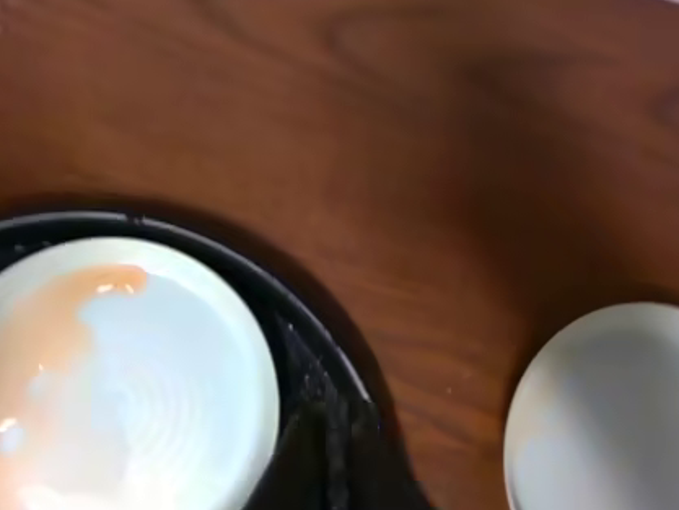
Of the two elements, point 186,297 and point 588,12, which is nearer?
point 186,297

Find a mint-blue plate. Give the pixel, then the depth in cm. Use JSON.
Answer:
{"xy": [98, 391], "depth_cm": 29.0}

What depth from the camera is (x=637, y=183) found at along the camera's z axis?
1.194ft

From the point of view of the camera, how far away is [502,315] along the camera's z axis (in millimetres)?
333

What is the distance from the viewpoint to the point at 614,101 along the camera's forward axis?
1.232ft

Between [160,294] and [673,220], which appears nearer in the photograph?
[160,294]

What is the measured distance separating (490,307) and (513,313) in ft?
0.050

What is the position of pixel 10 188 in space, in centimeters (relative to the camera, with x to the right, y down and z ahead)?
(-20.0, -4.1, 31.2)

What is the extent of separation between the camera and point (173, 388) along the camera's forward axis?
0.295 m

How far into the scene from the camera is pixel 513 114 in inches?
14.32

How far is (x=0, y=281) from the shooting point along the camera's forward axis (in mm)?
282

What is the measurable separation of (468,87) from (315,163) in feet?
0.397

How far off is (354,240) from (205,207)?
0.094 m

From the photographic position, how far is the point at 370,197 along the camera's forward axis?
1.112 feet

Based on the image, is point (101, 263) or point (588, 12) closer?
point (101, 263)

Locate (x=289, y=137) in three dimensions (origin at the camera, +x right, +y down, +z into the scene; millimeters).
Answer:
(-33, -76, 341)

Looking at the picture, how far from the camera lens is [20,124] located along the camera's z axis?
321 mm

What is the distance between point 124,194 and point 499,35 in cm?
27.8
